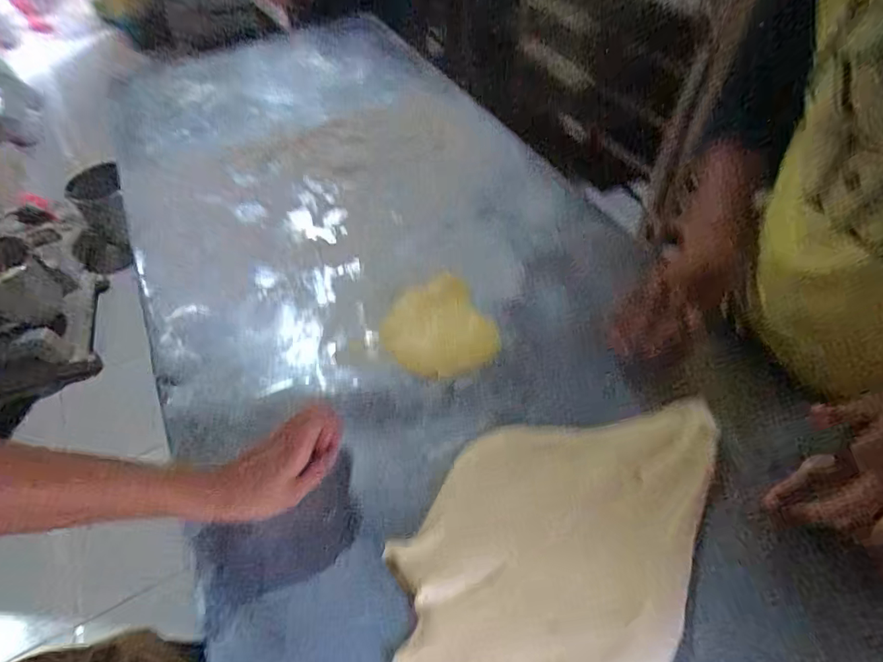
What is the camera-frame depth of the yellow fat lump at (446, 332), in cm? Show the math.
Opposite edges: (405, 290), (468, 373)
True size across the view: about 12.4 cm
Apparent size = sqrt((468 - 405)^2 + (373 - 290)^2) = 104 px
Focal length: about 500 px
Depth = focal length * true size / apparent size = 500 * 12.4 / 104 = 59.6 cm
